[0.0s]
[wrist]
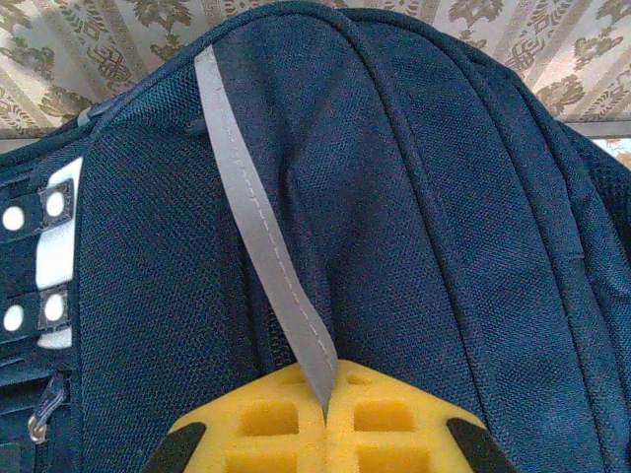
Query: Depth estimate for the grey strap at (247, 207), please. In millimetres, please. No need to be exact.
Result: 91
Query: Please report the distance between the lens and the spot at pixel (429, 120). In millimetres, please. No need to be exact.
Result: 132
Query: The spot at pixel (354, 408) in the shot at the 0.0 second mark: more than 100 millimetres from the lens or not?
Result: no
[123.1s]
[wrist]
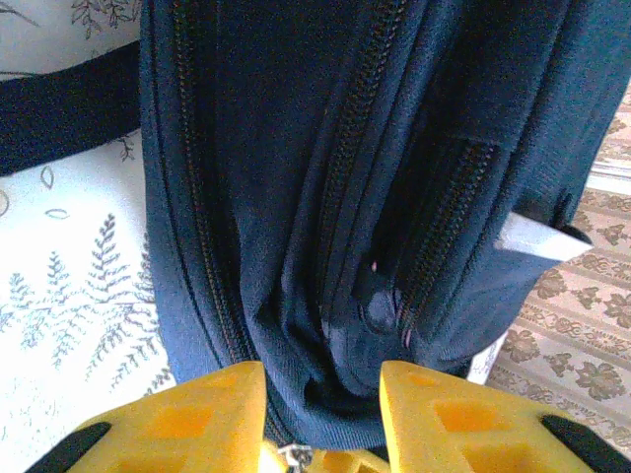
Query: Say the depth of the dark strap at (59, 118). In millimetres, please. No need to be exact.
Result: 117
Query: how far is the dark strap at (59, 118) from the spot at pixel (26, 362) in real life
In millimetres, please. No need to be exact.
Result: 84
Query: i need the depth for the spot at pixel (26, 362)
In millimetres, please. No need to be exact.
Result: 131
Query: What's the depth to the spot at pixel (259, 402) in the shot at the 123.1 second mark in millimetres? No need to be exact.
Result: 86
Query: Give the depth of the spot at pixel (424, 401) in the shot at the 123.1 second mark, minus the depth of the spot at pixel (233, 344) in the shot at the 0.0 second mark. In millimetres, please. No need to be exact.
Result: -40
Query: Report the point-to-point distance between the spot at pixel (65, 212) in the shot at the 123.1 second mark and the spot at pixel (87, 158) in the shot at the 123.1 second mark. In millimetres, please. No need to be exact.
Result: 19
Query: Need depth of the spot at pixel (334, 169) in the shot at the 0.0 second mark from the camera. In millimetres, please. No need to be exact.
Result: 120
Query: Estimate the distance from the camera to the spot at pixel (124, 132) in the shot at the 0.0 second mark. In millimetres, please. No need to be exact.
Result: 128
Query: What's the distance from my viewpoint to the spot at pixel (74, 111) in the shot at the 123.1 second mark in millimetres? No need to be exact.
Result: 119
